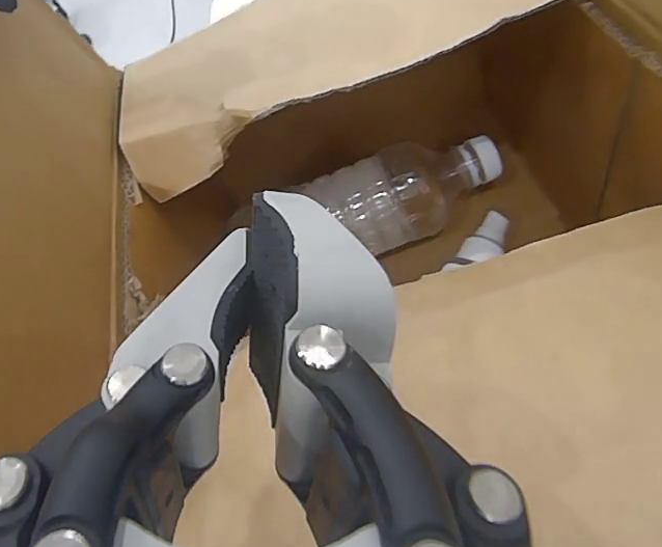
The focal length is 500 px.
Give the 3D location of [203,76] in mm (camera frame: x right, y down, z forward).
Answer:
(-71, -106, 259)

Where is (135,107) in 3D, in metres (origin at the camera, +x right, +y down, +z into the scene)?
(-0.113, -0.093, 0.266)

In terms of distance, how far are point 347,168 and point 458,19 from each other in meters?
0.151

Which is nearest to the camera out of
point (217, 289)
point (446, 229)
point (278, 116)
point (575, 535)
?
point (217, 289)

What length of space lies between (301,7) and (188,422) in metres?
0.248

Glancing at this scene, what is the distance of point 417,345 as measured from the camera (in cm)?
18.1

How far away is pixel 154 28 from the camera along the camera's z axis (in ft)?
5.648

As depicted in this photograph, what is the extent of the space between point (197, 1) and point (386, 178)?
68.99 inches

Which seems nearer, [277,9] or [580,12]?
[580,12]

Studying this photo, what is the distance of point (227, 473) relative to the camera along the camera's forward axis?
0.572 feet

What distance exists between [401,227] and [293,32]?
14.6 centimetres

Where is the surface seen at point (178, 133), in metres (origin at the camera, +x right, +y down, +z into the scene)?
(-0.080, -0.070, 0.243)

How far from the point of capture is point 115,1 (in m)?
1.893

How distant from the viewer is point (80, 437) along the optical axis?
0.235 feet

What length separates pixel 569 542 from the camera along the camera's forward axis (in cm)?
13.0

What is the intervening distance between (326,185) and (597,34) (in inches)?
7.50

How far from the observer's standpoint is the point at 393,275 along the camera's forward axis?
1.164 ft

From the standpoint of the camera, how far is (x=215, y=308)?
0.100m

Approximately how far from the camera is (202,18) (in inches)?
65.51

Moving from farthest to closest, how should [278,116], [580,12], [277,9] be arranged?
[278,116] → [277,9] → [580,12]

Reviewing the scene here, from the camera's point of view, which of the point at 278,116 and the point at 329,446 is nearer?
the point at 329,446

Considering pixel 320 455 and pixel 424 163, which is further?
pixel 424 163
